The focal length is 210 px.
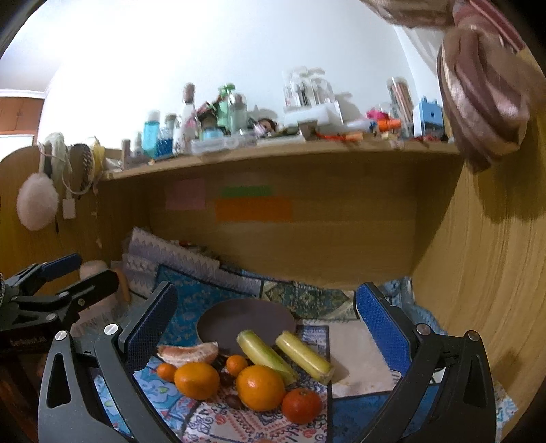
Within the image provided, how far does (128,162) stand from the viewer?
37.2 cm

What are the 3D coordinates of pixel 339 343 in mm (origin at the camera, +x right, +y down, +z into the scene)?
(132, 217, 328)

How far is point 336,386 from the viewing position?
224mm

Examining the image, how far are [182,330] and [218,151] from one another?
1.169 ft

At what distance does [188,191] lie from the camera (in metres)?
0.566

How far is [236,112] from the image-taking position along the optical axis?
39.1 cm

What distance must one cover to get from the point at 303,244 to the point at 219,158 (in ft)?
0.989

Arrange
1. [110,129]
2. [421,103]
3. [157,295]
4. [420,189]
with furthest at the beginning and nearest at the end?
[110,129]
[420,189]
[421,103]
[157,295]

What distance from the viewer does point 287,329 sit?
1.214 ft

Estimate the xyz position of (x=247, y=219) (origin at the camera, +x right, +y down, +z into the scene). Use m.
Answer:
(-0.050, -0.015, 0.536)

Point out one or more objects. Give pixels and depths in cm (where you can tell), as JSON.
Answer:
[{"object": "peeled pinkish citrus segment", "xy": [188, 353], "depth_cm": 27.5}, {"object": "small red-orange tomato-like fruit", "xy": [302, 406]}, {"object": "flat dark-brown round plate", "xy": [239, 320], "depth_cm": 41.4}, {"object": "patterned blue cloth", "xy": [191, 307], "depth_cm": 47.0}]

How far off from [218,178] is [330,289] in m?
0.399

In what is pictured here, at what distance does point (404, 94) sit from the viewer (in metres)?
0.316

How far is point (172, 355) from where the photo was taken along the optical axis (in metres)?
0.270

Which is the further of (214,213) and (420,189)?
(214,213)

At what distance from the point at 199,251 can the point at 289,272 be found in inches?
9.69

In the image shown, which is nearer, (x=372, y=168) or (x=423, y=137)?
(x=423, y=137)

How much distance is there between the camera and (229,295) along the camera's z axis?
50.6 cm
